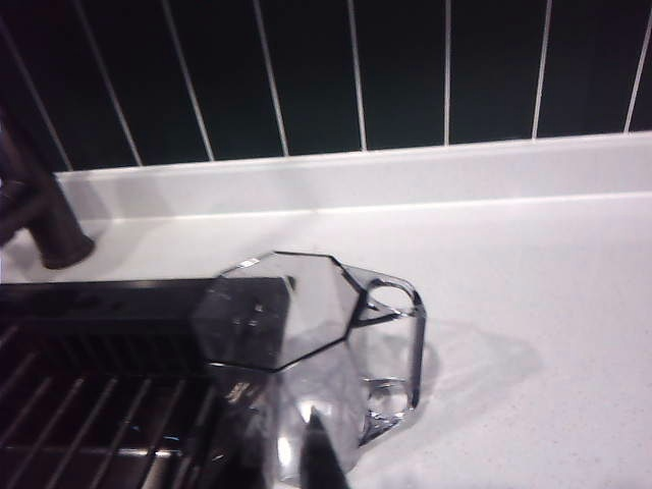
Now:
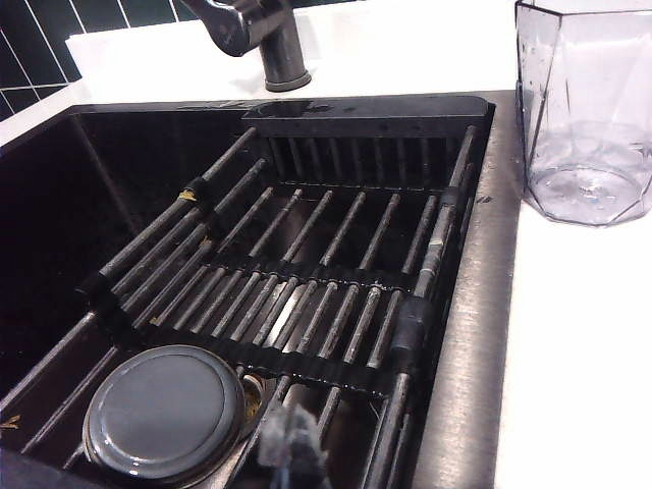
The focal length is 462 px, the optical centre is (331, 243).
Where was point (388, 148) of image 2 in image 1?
[163, 341]
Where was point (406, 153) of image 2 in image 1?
[182, 346]
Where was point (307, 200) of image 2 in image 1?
[86, 394]
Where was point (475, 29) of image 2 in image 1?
[256, 196]
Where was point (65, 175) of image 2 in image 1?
out of view
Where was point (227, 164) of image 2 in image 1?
out of view
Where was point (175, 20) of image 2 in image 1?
out of view
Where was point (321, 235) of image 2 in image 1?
[94, 446]
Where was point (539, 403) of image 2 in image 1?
out of view
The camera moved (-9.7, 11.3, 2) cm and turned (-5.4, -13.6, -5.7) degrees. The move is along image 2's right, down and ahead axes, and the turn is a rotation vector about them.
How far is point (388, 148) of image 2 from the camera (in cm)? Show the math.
In image 1: (163, 341)
Lens distortion: small
Corrected for the turn = (163, 341) rotated by (5.4, 13.6, 5.7) degrees = (275, 281)
Parallax in y = 281 - 148 = 133 px
Pixels from centre = 281 - 243 = 38 px
Depth = (focal length · move down - pixels from centre · move ahead) / parallax = (462 · 11.3 - 38 · 2) / 133 = (5220.6 - 76) / 133 = 5144.6 / 133 = 38.7 cm
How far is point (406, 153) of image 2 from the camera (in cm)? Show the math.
In image 1: (182, 346)
Lens distortion: small
Corrected for the turn = (182, 346) rotated by (5.4, 13.6, 5.7) degrees = (291, 288)
Parallax in y = 288 - 153 = 135 px
Pixels from centre = 288 - 243 = 45 px
Depth = (focal length · move down - pixels from centre · move ahead) / parallax = (462 · 11.3 - 45 · 2) / 135 = (5220.6 - 90) / 135 = 5130.6 / 135 = 38.0 cm
